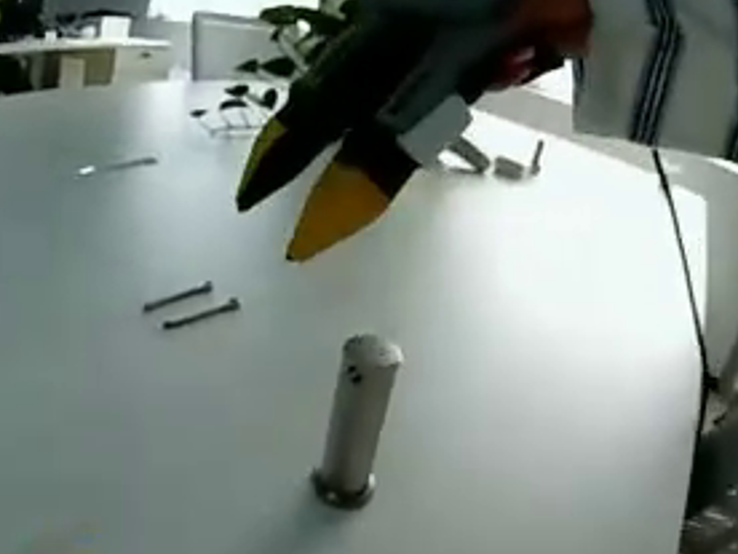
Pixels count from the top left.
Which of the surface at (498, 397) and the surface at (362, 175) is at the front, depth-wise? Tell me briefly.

Going with the surface at (362, 175).

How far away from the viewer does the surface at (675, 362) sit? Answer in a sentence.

The depth is 39.8 centimeters.

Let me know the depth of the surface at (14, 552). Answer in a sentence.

The surface at (14, 552) sits about 15.0 centimeters away.

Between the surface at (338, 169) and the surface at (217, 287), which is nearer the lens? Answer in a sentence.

The surface at (338, 169) is the nearer one.

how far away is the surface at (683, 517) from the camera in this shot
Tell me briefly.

Maybe 23.3 centimeters.

